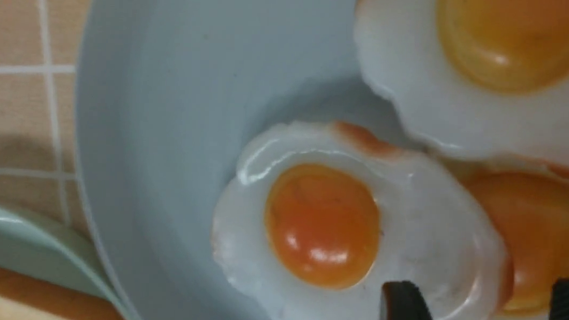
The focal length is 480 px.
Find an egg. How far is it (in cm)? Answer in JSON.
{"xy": [345, 216], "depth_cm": 13.1}
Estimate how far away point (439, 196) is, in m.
0.126
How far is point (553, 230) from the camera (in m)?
0.122
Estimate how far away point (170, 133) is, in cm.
16.2
